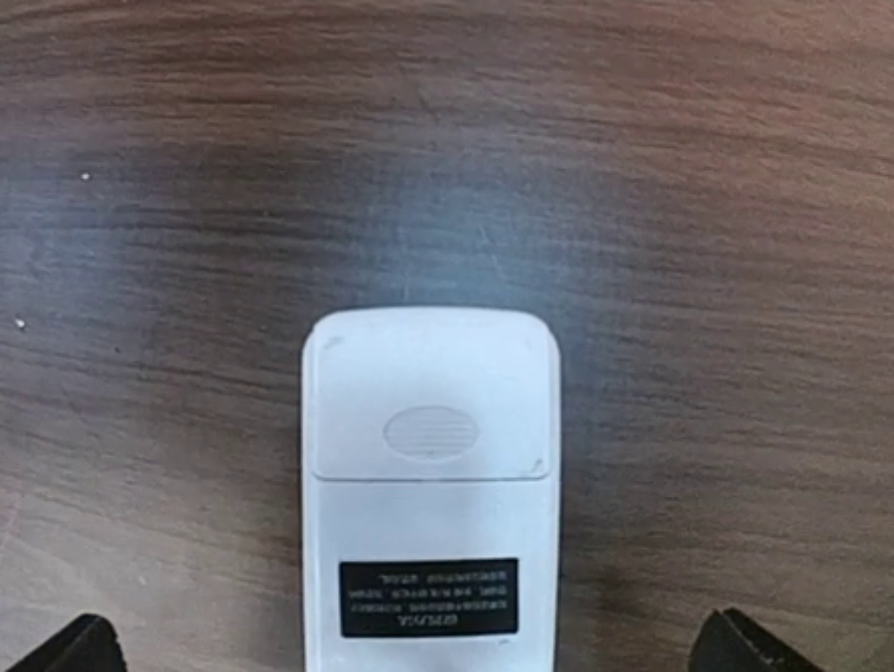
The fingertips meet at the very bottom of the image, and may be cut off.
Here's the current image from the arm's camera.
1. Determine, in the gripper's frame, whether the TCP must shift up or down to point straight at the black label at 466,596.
down
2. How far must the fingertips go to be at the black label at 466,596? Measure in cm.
4.1 centimetres
